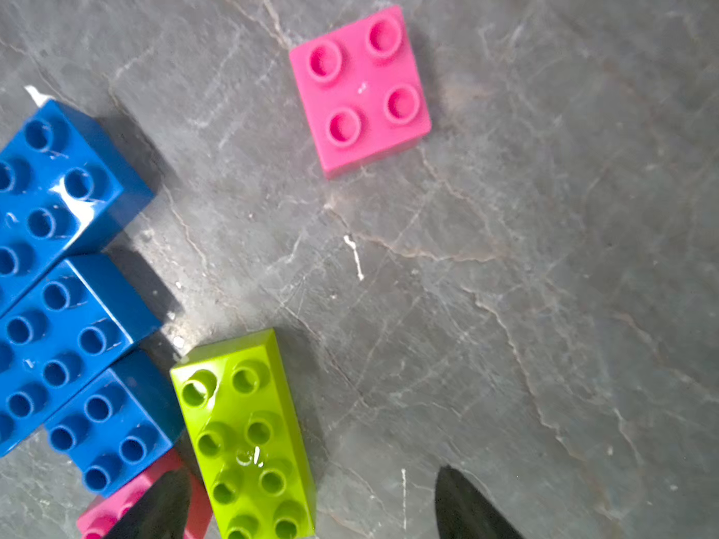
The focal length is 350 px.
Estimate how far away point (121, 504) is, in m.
0.117
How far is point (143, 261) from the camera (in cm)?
12.4
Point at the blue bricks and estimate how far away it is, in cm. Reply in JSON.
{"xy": [43, 211], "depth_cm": 9.9}
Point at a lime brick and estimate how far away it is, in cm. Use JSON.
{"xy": [251, 442], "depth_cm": 10.7}
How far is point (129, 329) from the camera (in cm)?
11.0
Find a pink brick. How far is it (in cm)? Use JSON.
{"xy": [361, 88], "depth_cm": 9.6}
